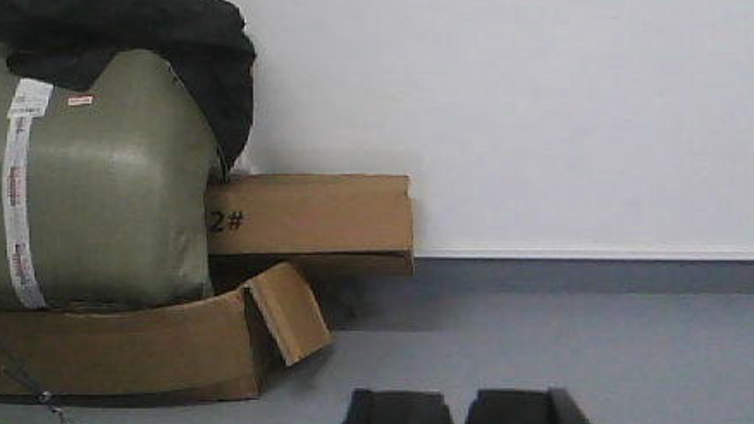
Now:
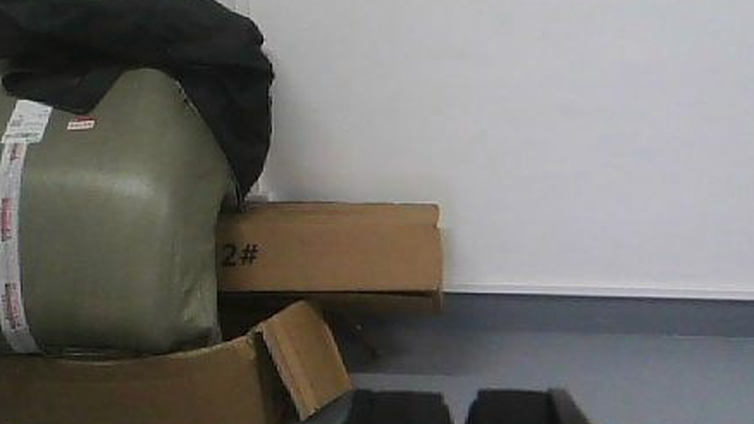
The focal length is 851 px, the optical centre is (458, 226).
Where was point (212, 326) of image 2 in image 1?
[204, 282]
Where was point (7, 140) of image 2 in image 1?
[13, 114]
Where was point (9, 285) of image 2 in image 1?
[19, 245]
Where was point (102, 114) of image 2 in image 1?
[99, 91]
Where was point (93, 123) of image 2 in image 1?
[92, 99]
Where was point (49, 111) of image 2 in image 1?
[50, 88]
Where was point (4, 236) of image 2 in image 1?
[13, 202]
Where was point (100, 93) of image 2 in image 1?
[97, 72]
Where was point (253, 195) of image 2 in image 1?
[237, 168]
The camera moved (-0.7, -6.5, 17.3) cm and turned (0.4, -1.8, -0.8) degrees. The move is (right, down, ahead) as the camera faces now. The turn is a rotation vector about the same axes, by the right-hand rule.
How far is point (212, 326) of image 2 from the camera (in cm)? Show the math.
Match in image 1: (204, 282)
Lens distortion: small
Corrected for the turn = (204, 282) rotated by (-0.4, 1.8, 0.8) degrees = (232, 284)
Disparity in y = 284 - 326 = -42 px
Pixels from centre = 284 - 226 = 58 px
Depth = (focal length * move down - pixels from centre * move ahead) / disparity = (851 * (-6.5) - 58 * 17.3) / (-42) = (-5531.5 - 1003.4) / (-42) = -6534.9 / (-42) = 155.6 cm
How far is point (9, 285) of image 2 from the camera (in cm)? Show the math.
Match in image 1: (19, 245)
Lens distortion: small
Corrected for the turn = (19, 245) rotated by (-0.4, 1.8, 0.8) degrees = (52, 245)
Disparity in x = 52 - 9 = 43 px
Pixels from centre = 52 - 458 = -406 px
Depth = (focal length * move right - pixels from centre * move ahead) / disparity = (851 * (-0.7) - (-406) * 17.3) / 43 = (-595.7 - (-7023.8)) / 43 = 6428.1 / 43 = 149.5 cm
